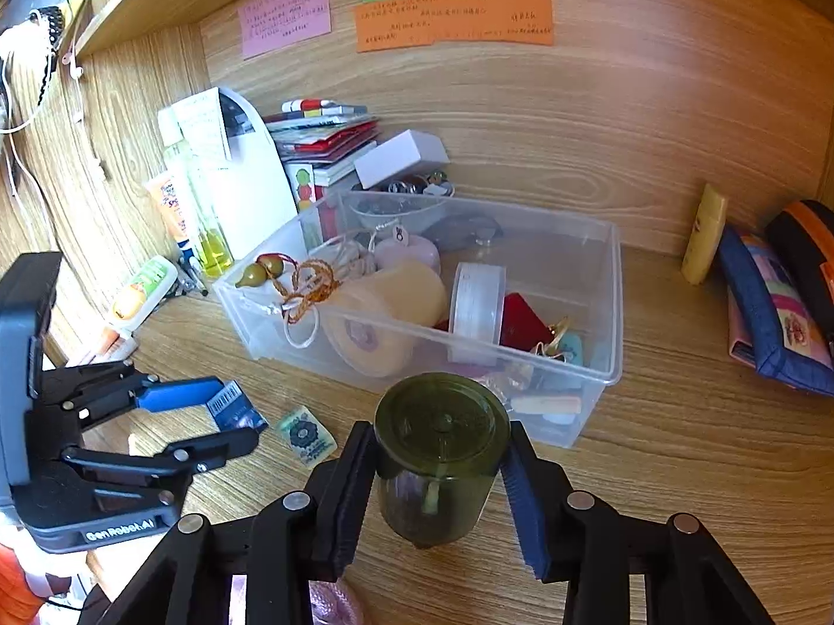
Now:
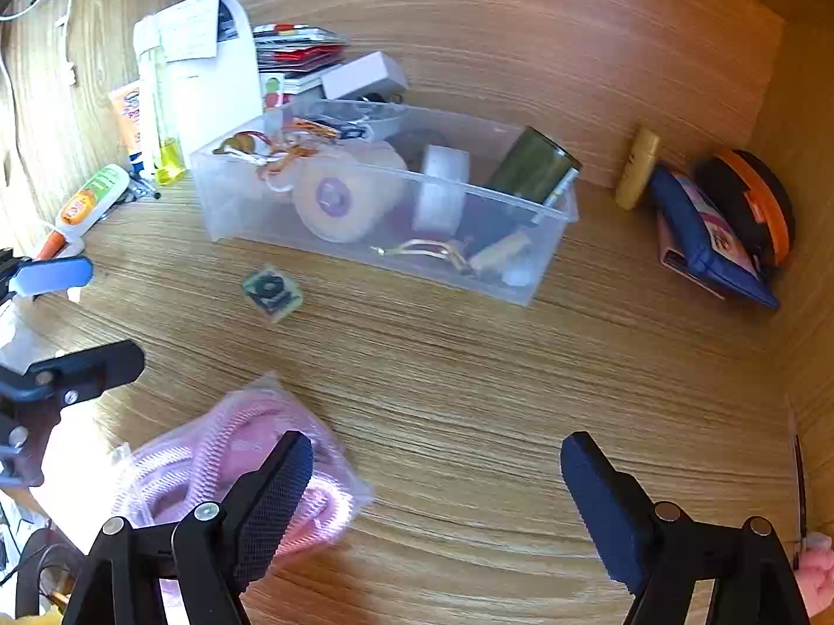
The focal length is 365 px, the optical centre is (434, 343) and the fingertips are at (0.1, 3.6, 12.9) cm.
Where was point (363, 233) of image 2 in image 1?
[398, 367]
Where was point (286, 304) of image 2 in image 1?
[319, 452]
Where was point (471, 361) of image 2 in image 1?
[500, 521]
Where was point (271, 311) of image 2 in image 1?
[305, 460]
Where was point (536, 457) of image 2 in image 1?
[549, 622]
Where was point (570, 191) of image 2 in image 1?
[616, 335]
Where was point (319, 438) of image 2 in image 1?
[339, 607]
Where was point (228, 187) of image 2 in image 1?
[258, 313]
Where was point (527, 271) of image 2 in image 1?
[569, 419]
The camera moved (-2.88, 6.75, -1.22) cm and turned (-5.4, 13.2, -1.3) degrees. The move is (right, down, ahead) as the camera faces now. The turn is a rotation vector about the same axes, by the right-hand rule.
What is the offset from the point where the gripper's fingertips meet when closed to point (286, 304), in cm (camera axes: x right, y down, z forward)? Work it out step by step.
In image 1: (319, 452)
Lens distortion: too large to triangulate
Depth ≈ 19.9 cm
Right of the camera ≈ -8.6 cm
Down from the camera ≈ -2.3 cm
From the fingertips = (right, down, depth) - fingertips = (-8.6, -2.3, 19.9) - (0.1, 3.6, 12.9) = (-8.7, -5.9, 7.0) cm
Would the fingertips close on that exact spot? no
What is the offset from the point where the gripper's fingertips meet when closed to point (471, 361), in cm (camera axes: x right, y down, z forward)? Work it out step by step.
In image 1: (500, 521)
Lens distortion: too large to triangulate
Depth ≈ 19.7 cm
Right of the camera = (x - centre x) * depth / focal length = (471 - 434) * 19.7 / 365 = 2.0 cm
Down from the camera = (y - centre y) * depth / focal length = (361 - 343) * 19.7 / 365 = 1.0 cm
From the fingertips = (right, down, depth) - fingertips = (2.0, 1.0, 19.7) - (0.1, 3.6, 12.9) = (1.9, -2.6, 6.8) cm
Would the fingertips close on that exact spot? no
